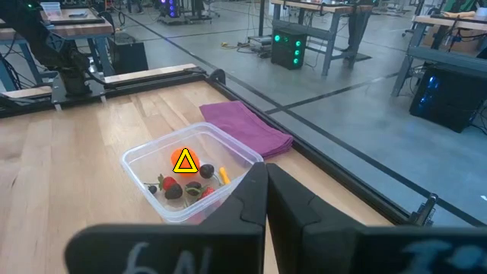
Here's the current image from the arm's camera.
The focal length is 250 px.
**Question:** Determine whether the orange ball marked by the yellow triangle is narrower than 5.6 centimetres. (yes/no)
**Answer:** yes

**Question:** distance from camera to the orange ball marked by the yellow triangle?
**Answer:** Estimated at 41.1 centimetres.

